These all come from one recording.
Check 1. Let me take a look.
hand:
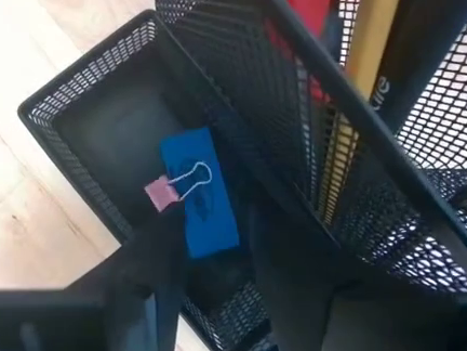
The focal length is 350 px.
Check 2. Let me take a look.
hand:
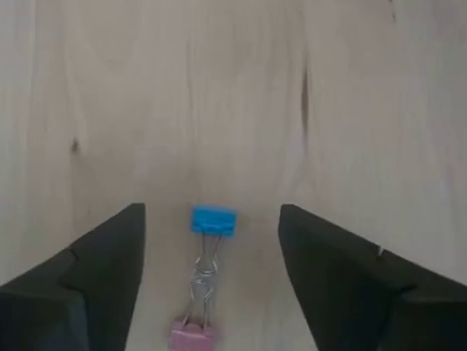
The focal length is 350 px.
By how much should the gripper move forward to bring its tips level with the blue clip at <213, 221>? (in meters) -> 0.015 metres.
